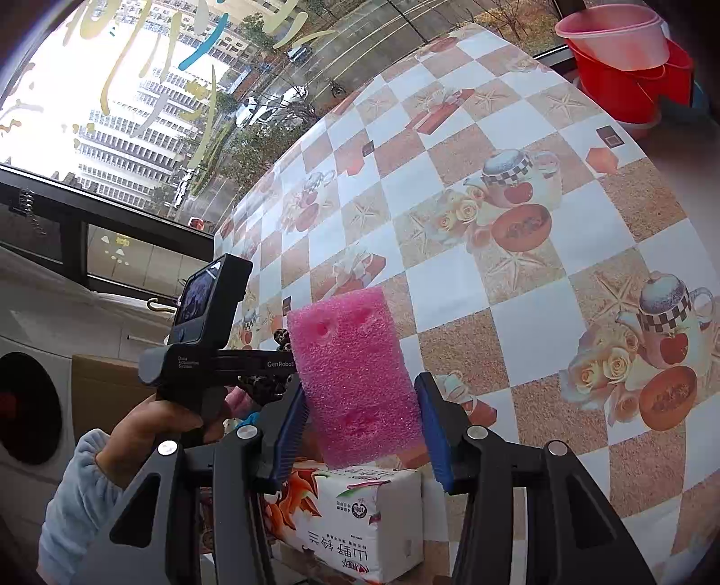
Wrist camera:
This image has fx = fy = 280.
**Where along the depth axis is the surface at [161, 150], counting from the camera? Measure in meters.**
About 0.639 m

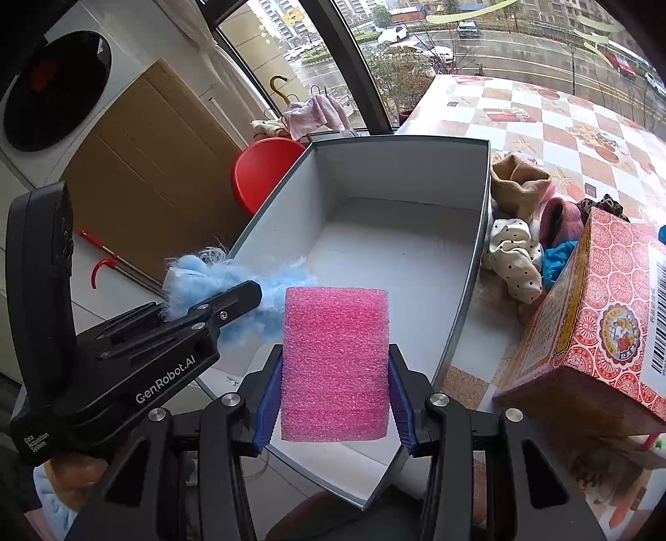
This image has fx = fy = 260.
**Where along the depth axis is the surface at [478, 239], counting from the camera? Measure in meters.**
About 0.140 m

